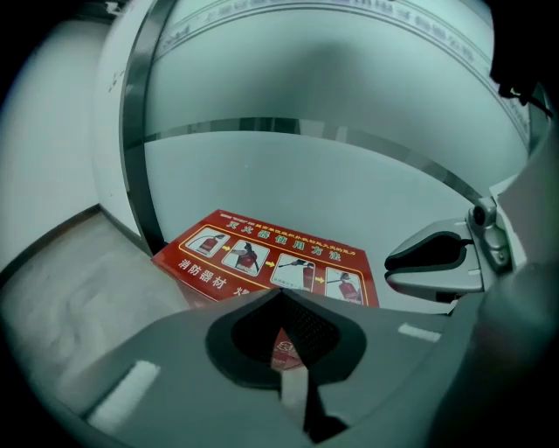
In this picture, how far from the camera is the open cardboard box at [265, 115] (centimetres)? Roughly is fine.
This photo doesn't show any open cardboard box.
Find the distance between the red box at [271, 255] and the camera. Report lengths in centimetres. Roughly is fine.
22 centimetres
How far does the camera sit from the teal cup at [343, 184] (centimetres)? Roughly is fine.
I can't see the teal cup here.
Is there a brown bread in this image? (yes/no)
No
how far away is the surface at [259, 168] from the camera in this shot
Report lengths in centimetres. Roughly is fine.
36 centimetres
Assess if the surface at [286, 258] is at a larger distance from the camera than the surface at [330, 247]. (yes/no)
No
